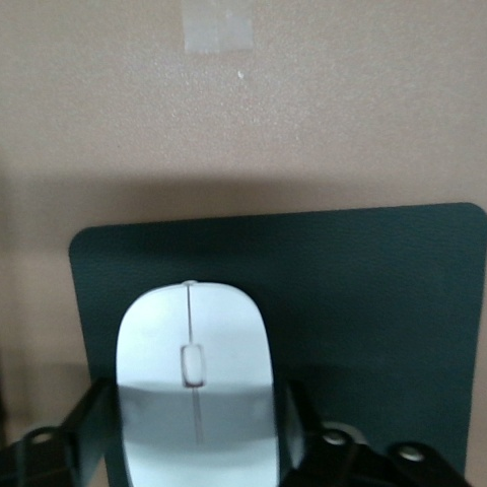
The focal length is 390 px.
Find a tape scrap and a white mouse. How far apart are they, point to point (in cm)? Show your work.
Tape scrap: at (216, 25), depth ≈ 13.2 cm
White mouse: at (196, 335), depth ≈ 14.6 cm
Gap across the image ≈ 10.8 cm
Depth gap = 14.6 − 13.2 = 1.4 cm
Distance = √(gap across the image² + depth gap²) = √(10.8² + 1.4²) = 10.9 cm
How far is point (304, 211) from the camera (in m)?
0.15
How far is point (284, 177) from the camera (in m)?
0.14
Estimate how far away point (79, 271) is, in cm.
15.2
